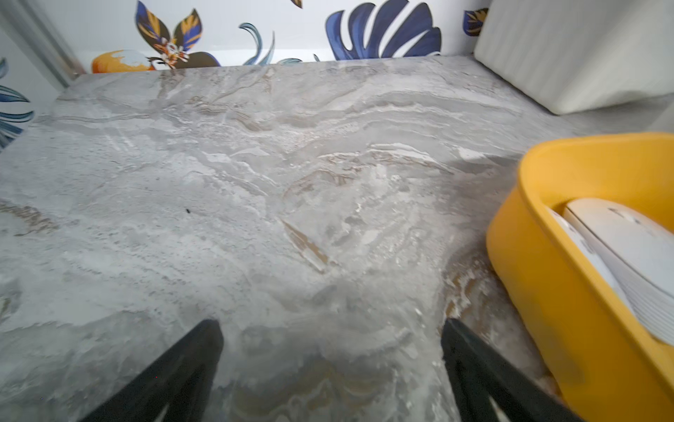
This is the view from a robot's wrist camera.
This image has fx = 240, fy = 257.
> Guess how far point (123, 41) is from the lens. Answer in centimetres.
around 32.4 centimetres
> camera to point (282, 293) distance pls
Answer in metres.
around 0.153 metres
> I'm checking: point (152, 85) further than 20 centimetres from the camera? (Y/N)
Y
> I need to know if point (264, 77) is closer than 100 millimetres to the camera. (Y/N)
N
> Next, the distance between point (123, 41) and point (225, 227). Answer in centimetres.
around 33.6 centimetres
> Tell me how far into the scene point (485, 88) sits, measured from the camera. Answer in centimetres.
around 32.0 centimetres
